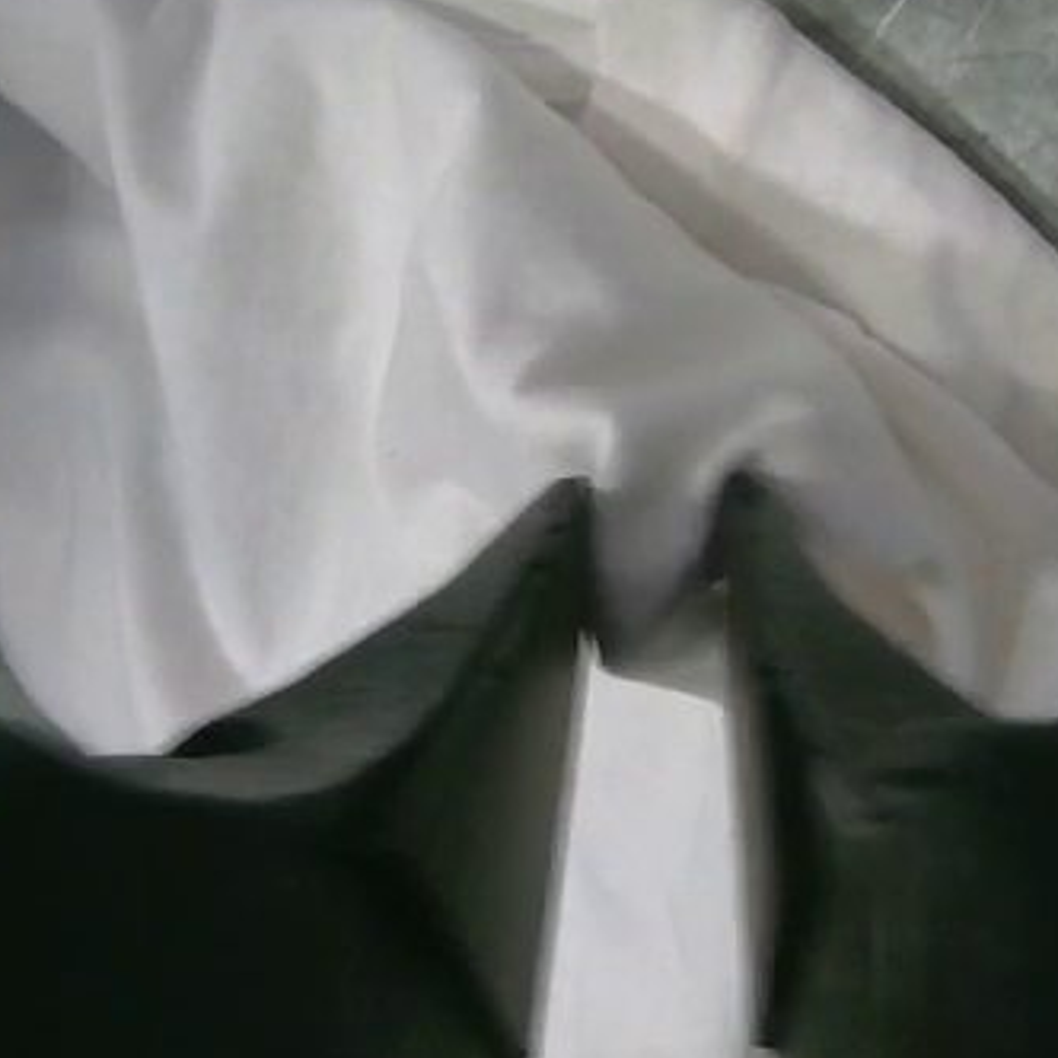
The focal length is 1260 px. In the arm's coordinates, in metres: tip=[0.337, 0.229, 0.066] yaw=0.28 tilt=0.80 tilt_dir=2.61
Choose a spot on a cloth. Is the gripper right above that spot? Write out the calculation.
Cloth: at (364, 218)
Where the gripper would land: (653, 509)
Offset right in the picture ~ -0.085 m
Offset up in the picture ~ 0.018 m
Picture right, in the arm's axes = (cos(yaw), sin(yaw)) = (cos(0.28), sin(0.28)) = (0.961, 0.276)
Picture up, in the arm's axes = (-sin(yaw), cos(yaw)) = (-0.276, 0.961)
Move = offset right * picture right + offset up * picture up = -0.085 * (0.961, 0.276) + 0.018 * (-0.276, 0.961) = (-0.087, -0.006) m
New position = tip + move = (0.337, 0.229) + (-0.087, -0.006) = (0.250, 0.223) m
Length of the move = sqrt((-0.087)**2 + (-0.006)**2) = 0.087 m
Lined up (within 0.02 m)? 0.087 >= 0.02, so no
